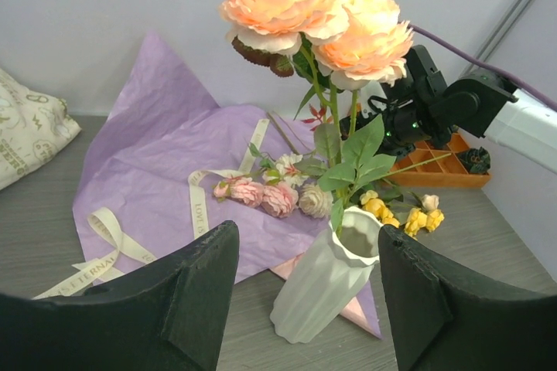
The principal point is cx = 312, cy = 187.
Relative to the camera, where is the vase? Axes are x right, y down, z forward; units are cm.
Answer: (1.9, 9.5, 35.8)
